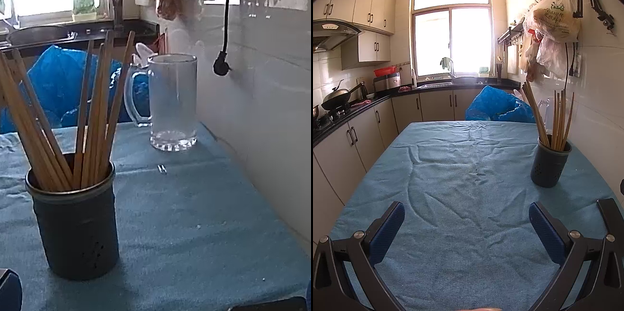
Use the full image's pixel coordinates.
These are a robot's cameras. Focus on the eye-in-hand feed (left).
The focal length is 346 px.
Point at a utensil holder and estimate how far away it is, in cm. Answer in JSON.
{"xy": [78, 222], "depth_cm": 28.2}
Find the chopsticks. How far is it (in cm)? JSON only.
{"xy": [83, 123], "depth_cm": 32.6}
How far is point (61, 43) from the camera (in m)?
1.418
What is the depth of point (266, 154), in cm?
65.7
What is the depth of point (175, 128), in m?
0.567
